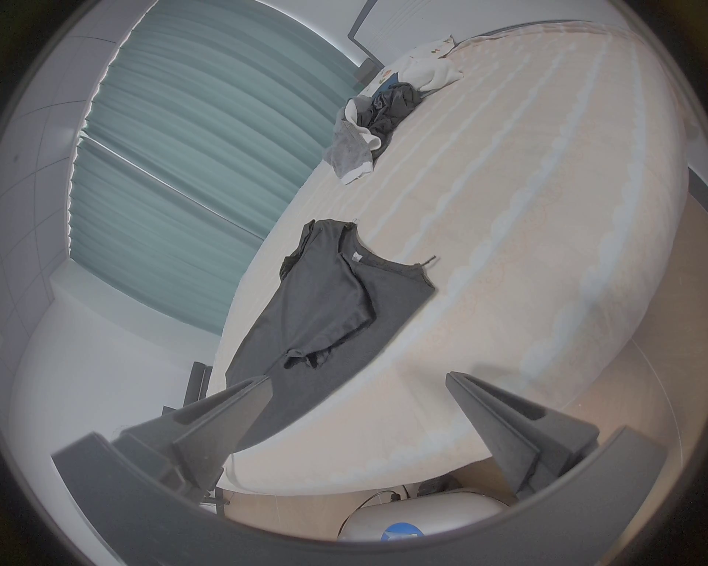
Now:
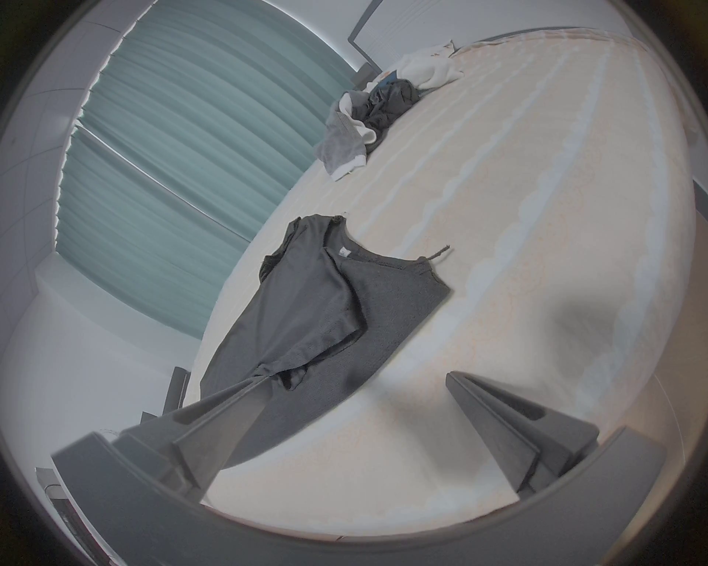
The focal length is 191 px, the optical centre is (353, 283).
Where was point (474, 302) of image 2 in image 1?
[451, 299]
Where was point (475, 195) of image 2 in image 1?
[460, 211]
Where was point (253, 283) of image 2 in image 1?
[273, 281]
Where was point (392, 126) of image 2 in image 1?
[396, 130]
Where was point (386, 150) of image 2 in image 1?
[390, 157]
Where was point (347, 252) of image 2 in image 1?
[359, 257]
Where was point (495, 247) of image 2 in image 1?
[470, 257]
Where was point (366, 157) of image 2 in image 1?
[373, 163]
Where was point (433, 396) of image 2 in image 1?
[420, 365]
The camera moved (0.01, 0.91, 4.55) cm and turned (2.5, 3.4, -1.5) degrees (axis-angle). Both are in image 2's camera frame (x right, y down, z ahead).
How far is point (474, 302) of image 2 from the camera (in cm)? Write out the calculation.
Same point in image 1: (451, 299)
Lens distortion: too large to triangulate
Depth ≈ 9.3 cm
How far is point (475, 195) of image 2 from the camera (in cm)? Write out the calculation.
Same point in image 1: (460, 211)
Lens distortion: too large to triangulate
Depth ≈ 12.4 cm
